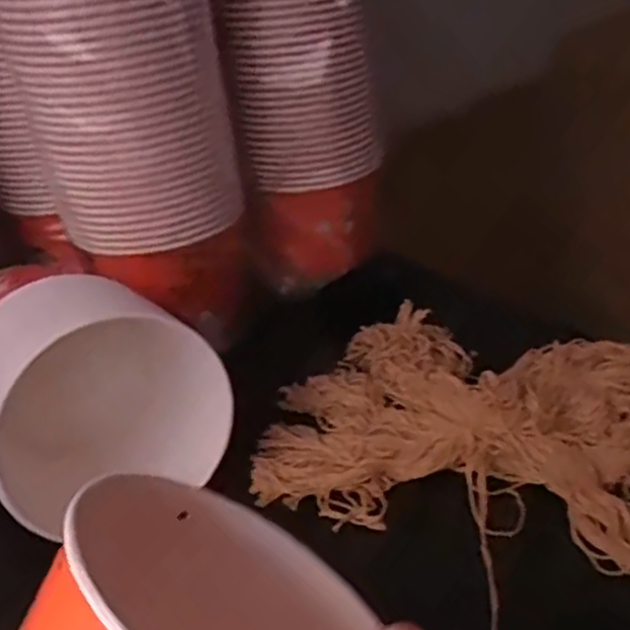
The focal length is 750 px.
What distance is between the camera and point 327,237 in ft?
2.484

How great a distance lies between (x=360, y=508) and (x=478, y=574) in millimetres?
92

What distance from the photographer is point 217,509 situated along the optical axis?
1.247ft

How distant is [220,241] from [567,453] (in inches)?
15.89

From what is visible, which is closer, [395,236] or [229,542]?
[229,542]

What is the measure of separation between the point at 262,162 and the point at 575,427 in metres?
0.381

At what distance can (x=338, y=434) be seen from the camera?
58.2 cm

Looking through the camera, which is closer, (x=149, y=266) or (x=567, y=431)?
(x=567, y=431)

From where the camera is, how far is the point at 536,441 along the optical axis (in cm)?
54.2

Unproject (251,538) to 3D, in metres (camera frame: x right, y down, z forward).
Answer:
(-0.032, 0.114, 0.379)

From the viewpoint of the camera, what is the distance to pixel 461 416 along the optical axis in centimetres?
56.5

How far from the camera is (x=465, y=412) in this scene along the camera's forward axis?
0.563 meters

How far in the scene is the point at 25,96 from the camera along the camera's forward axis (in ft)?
2.029

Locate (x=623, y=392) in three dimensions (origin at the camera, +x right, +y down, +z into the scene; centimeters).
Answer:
(23.7, 6.0, 57.0)

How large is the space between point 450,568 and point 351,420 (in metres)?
0.138

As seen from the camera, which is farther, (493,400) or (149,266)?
(149,266)

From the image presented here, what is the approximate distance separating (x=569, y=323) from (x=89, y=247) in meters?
0.445

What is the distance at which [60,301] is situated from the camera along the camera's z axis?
0.515 metres

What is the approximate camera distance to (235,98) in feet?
2.317

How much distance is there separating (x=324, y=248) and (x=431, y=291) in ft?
0.388

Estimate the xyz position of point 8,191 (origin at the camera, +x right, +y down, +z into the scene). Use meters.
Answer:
(-0.312, -0.125, 0.772)

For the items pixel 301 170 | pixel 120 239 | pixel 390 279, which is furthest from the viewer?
pixel 390 279

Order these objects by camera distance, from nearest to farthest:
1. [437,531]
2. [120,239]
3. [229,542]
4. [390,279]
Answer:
[229,542]
[437,531]
[120,239]
[390,279]
